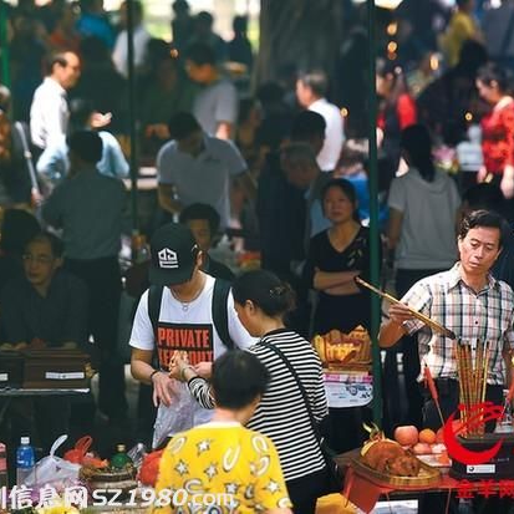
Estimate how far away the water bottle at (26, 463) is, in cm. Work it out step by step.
Opposite edges: (23, 436), (23, 484)
True span ≈ 22.3 cm
Span in pixels = 484 − 436 = 48 px
Focal length ≈ 3650 px
Depth = focal length × true span / span in pixels = 3650 × 22.3 / 48 = 1695.7 cm
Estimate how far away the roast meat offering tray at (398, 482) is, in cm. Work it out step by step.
Opposite edges: (349, 467), (439, 471)
True span ≈ 38.8 cm
Span in pixels = √((439 − 349)² + (471 − 467)²) = 90 px
Depth = focal length × true span / span in pixels = 3650 × 38.8 / 90 = 1573.6 cm
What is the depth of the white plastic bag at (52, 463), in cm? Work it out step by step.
Opposite edges: (24, 479), (80, 479)
True span ≈ 25.4 cm
Span in pixels = 80 − 24 = 56 px
Depth = focal length × true span / span in pixels = 3650 × 25.4 / 56 = 1655.5 cm
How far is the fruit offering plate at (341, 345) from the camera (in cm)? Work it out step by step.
Opposite edges: (311, 342), (370, 342)
True span ≈ 31.4 cm
Span in pixels = 370 − 311 = 59 px
Depth = focal length × true span / span in pixels = 3650 × 31.4 / 59 = 1942.5 cm
